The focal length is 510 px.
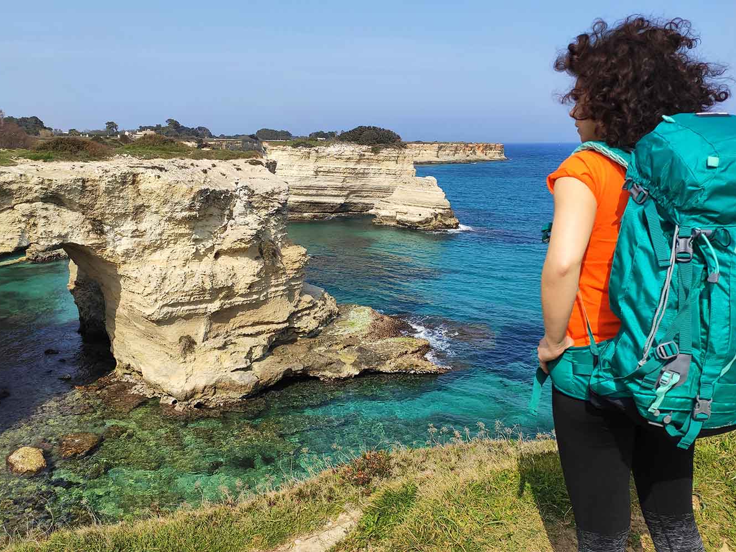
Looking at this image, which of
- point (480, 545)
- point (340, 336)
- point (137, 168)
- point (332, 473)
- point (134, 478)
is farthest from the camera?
point (340, 336)

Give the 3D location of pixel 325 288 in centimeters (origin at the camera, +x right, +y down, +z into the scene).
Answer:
(-211, 64, 2495)

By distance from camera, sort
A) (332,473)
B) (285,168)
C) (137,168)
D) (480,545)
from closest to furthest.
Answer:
(480,545)
(332,473)
(137,168)
(285,168)

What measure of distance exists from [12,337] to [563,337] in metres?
20.2

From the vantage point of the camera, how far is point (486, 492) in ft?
17.1

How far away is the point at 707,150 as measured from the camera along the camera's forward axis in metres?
2.01

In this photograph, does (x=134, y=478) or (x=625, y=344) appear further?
(x=134, y=478)

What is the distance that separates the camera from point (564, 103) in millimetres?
2661

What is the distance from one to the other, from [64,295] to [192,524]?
20.7 meters

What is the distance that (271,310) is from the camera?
15805mm

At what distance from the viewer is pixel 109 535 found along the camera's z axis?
574 centimetres

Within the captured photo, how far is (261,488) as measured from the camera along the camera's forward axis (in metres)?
10.1

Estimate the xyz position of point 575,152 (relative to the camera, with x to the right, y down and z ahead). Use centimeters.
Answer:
(98, -59, 244)

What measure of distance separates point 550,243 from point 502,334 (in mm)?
18270

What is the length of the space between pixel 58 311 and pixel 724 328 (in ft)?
76.4

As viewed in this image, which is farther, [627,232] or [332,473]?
[332,473]

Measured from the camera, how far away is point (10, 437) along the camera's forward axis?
11.7m

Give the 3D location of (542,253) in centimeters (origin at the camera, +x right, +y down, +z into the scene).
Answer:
(1185, -156, 3488)

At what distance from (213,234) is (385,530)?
10.8 m

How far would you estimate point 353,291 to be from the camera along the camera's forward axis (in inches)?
970

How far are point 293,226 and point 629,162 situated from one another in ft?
136

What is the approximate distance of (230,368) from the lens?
568 inches

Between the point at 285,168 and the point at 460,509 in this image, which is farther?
the point at 285,168
